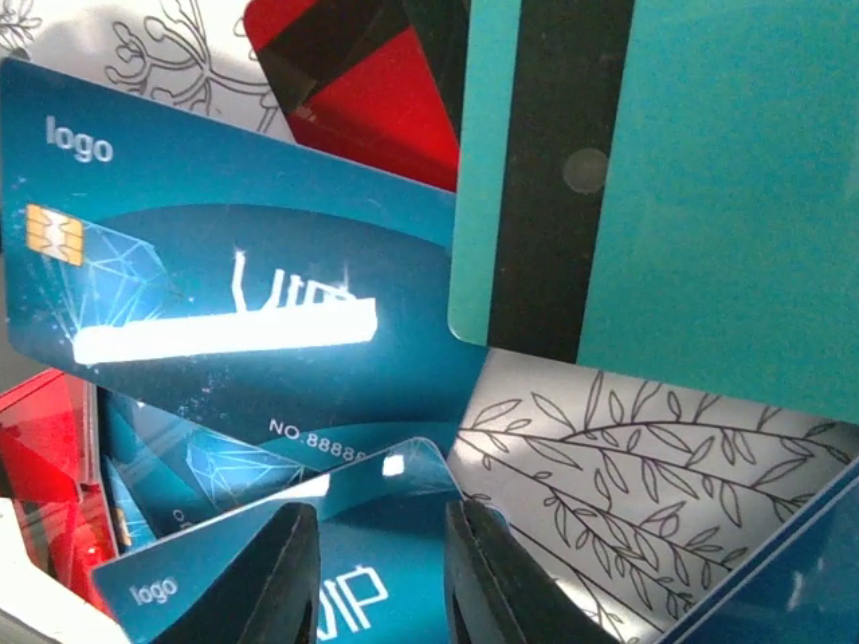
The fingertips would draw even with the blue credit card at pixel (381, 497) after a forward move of 0.005 m.
